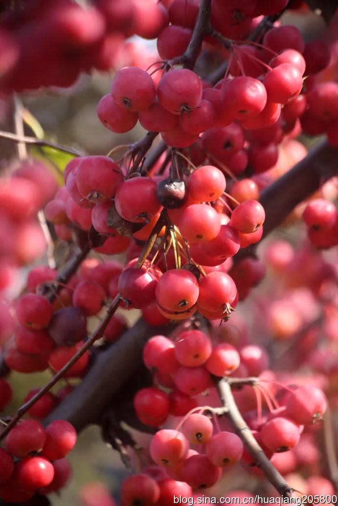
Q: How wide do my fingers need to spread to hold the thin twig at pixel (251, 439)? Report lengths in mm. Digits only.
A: 3
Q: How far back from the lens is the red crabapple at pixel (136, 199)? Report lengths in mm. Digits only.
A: 195
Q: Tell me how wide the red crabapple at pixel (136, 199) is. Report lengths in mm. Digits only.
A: 10
